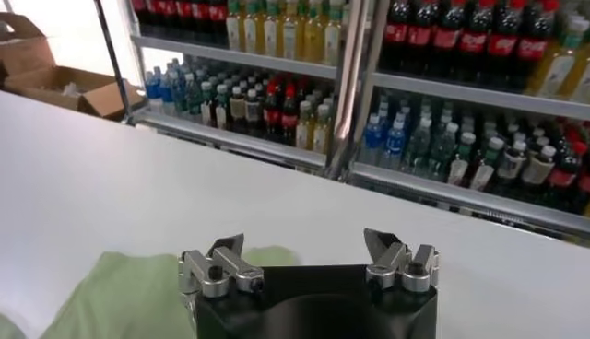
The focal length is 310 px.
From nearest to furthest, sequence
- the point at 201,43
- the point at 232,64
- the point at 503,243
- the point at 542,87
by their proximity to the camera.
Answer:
the point at 503,243
the point at 542,87
the point at 201,43
the point at 232,64

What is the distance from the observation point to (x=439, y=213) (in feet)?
1.052

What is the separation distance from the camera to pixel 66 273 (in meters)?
0.242

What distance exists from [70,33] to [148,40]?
61.20 inches

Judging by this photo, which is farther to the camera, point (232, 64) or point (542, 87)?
point (232, 64)

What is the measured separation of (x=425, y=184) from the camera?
999 mm

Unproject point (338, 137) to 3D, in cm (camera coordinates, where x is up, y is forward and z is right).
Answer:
(11.9, 102.1, 13.4)

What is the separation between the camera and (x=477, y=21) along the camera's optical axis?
0.816 metres

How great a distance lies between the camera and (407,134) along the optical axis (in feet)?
3.479

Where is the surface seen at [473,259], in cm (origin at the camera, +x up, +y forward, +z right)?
(-7.8, 27.5, 15.8)

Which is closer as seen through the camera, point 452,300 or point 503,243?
point 452,300

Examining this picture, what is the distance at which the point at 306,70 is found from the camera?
1019 millimetres

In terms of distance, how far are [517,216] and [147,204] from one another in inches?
40.62

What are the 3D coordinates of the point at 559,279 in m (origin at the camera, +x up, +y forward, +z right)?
(-0.091, 0.261, 0.224)

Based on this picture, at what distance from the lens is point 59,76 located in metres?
2.317

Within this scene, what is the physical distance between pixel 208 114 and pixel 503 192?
112.3 cm

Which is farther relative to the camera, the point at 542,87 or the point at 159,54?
the point at 159,54

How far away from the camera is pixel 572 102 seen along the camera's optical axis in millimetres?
808

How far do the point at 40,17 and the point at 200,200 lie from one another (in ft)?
9.453

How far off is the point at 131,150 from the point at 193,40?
90.4 cm

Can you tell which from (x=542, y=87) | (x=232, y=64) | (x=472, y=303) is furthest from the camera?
(x=232, y=64)

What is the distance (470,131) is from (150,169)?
3.191 ft

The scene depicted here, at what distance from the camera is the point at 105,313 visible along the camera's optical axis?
0.709ft
